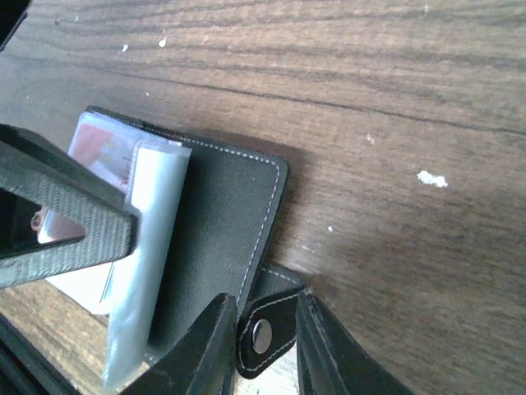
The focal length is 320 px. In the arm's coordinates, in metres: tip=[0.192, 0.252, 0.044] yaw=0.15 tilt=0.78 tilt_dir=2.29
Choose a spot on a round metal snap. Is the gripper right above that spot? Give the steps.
Round metal snap: pixel (261, 332)
Going straight down, the gripper lands at: (266, 313)
Gap right in the image ≈ -0.001 m
Gap up in the image ≈ -0.006 m
Image right, in the arm's axes = (cos(yaw), sin(yaw)) = (cos(0.15), sin(0.15)) = (0.989, 0.149)
Image up, in the arm's axes = (-sin(yaw), cos(yaw)) = (-0.149, 0.989)
Move = gap right × image right + gap up × image up = -0.001 × (0.989, 0.149) + (-0.006) × (-0.149, 0.989) = (0.000, -0.006) m
Target = tip + move = (0.192, 0.252) + (0.000, -0.006) = (0.192, 0.246) m
Length of the move = √(0.000² + (-0.006)²) = 0.006 m
Lined up (within 0.02 m)? 0.006 < 0.02, so yes
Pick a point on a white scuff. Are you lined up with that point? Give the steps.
White scuff: pixel (426, 177)
Going straight down, the gripper lands at: (266, 313)
Gap right in the image ≈ 0.045 m
Gap up in the image ≈ 0.043 m
Image right, in the arm's axes = (cos(yaw), sin(yaw)) = (cos(0.15), sin(0.15)) = (0.989, 0.149)
Image up, in the arm's axes = (-sin(yaw), cos(yaw)) = (-0.149, 0.989)
Move = gap right × image right + gap up × image up = 0.045 × (0.989, 0.149) + 0.043 × (-0.149, 0.989) = (0.038, 0.049) m
Target = tip + move = (0.192, 0.252) + (0.038, 0.049) = (0.230, 0.301) m
Length of the move = √(0.038² + 0.049²) = 0.062 m
Lined up (within 0.02 m)? 0.062 ≥ 0.02, so no
